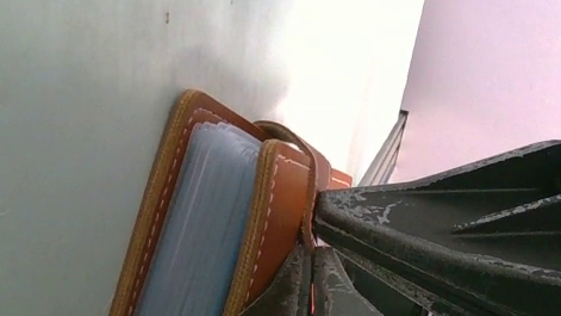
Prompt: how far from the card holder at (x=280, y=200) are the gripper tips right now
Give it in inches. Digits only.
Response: 1.7

